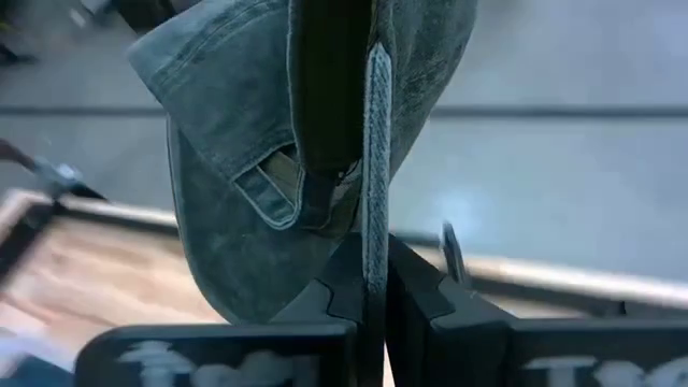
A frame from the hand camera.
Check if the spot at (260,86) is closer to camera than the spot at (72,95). yes
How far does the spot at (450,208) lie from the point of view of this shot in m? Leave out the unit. 1.45
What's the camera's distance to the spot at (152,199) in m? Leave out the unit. 1.98
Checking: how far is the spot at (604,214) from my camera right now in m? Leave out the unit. 1.27
